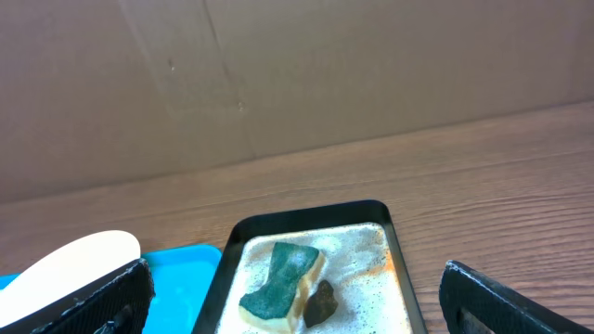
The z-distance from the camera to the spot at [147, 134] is 65.5 centimeters.
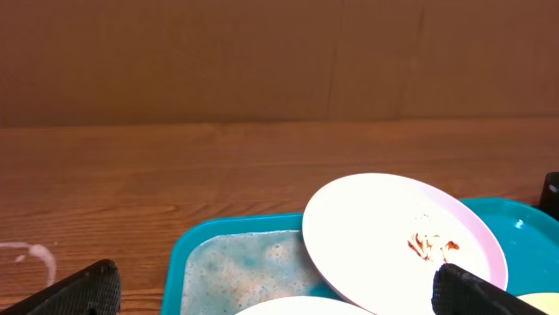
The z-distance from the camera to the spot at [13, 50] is 53.8 centimeters.
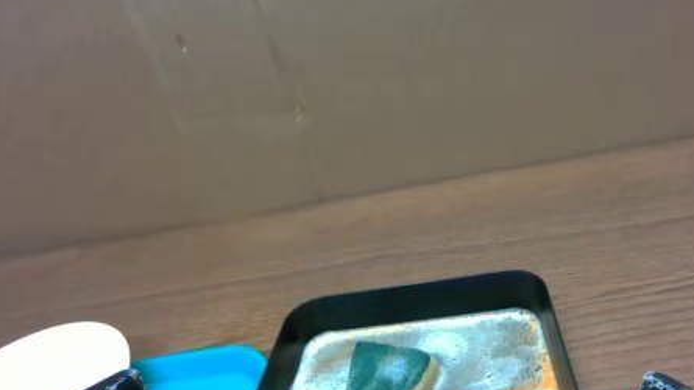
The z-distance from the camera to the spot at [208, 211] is 70.0 centimeters.
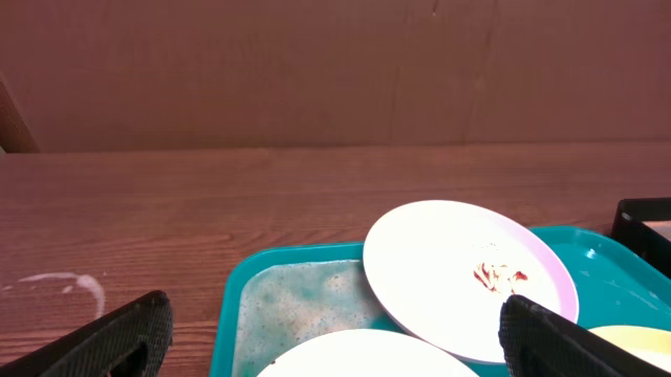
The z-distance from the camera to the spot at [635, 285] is 33.1 centimeters.
